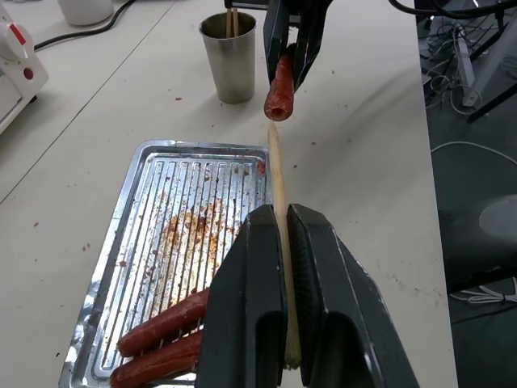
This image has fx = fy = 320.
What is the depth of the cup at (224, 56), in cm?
35.5
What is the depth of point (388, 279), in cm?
24.2
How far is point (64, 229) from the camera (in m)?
0.29
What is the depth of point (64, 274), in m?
0.26
